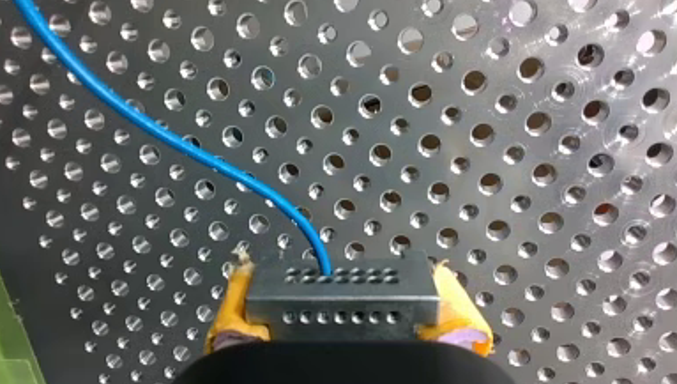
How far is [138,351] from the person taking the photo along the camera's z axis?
270 mm

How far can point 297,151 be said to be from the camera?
22.3 centimetres

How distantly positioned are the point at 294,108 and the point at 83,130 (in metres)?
0.097

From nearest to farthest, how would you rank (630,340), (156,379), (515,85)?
(515,85) → (630,340) → (156,379)

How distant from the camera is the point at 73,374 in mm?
283

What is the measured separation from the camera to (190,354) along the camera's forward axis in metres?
0.266

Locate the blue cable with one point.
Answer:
(159, 133)

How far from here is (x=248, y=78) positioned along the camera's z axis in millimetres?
217

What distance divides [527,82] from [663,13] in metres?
0.048

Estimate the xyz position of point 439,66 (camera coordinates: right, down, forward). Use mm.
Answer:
(38, -48, 205)

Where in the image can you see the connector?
(342, 296)

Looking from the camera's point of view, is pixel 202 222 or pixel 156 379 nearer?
pixel 202 222

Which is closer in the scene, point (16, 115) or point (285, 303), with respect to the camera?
point (285, 303)

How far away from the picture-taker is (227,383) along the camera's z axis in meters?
0.076

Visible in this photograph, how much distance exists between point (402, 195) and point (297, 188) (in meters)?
0.045

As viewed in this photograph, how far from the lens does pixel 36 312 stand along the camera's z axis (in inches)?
10.81

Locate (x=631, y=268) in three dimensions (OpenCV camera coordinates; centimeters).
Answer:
(11.7, 3.0, 21.3)

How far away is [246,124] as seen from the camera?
223mm

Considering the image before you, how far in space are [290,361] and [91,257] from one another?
0.691ft
